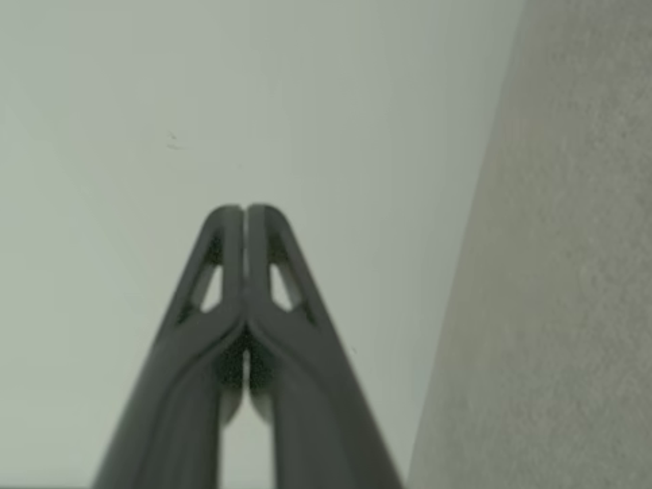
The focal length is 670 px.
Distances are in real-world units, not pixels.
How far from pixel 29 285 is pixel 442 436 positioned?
0.439 meters

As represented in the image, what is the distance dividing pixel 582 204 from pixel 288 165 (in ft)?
1.292

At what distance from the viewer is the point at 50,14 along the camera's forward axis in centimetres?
53.7

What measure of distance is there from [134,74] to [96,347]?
12.57 inches

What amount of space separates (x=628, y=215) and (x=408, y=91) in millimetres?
383

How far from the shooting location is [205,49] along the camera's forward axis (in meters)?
0.568

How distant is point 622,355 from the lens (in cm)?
26.0

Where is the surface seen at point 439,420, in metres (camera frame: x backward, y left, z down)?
(-0.510, -0.081, 0.128)

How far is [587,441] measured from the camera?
28.9 cm

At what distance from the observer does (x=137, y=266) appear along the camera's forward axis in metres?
0.664

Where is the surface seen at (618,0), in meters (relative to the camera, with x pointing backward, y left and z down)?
(-0.254, -0.109, -0.092)

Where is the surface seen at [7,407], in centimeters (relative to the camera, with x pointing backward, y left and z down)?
(-76.5, 38.2, 19.6)

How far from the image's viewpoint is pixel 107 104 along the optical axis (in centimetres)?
58.9

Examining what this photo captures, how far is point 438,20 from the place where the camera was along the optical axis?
1.877ft

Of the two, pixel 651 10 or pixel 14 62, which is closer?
pixel 651 10

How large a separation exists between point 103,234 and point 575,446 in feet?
1.591

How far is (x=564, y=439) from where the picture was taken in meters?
0.307

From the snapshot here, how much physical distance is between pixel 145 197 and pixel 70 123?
101 mm

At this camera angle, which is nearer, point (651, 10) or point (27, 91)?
point (651, 10)

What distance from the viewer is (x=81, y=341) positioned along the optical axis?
0.715 m
